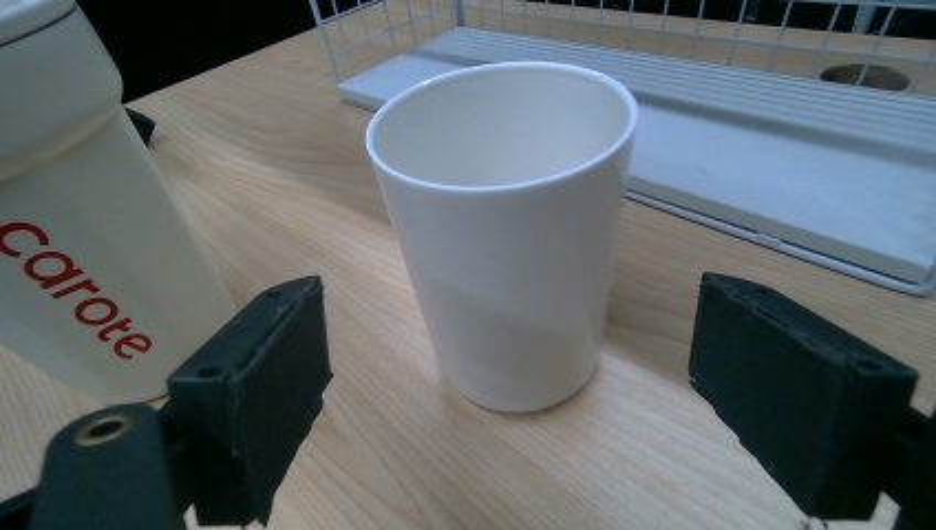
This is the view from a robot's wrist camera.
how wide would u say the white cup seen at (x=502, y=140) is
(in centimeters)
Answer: 6.5 cm
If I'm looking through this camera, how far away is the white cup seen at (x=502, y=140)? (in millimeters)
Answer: 175 mm
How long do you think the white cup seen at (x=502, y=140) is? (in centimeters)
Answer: 11.9 cm
